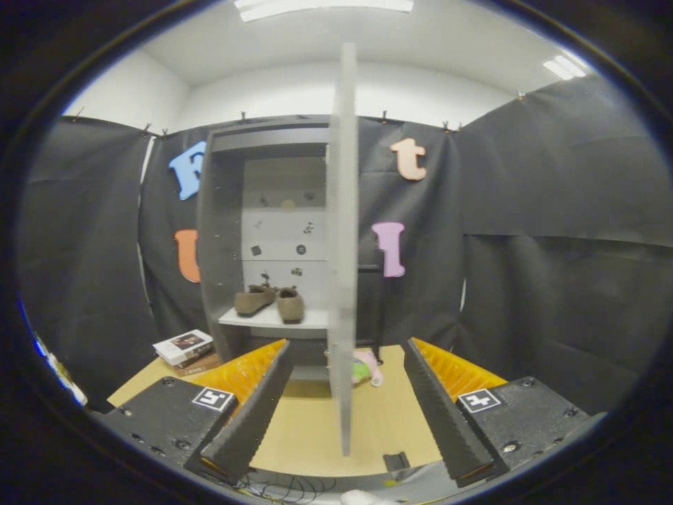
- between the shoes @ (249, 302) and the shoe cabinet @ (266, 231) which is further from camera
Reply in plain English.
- Measured from the camera, the farther of the shoes @ (249, 302) and the shoe cabinet @ (266, 231) is the shoe cabinet.
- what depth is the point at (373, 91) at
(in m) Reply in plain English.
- The camera is separated from the point at (373, 91) by 1.052 m.
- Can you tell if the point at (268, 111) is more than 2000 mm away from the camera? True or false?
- False
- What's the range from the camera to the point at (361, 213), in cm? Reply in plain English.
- Seen from the camera, the point at (361, 213) lies at a depth of 110.7 cm.
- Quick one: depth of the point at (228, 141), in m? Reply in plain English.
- The camera is separated from the point at (228, 141) by 0.512 m.
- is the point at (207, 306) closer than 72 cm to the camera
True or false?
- True
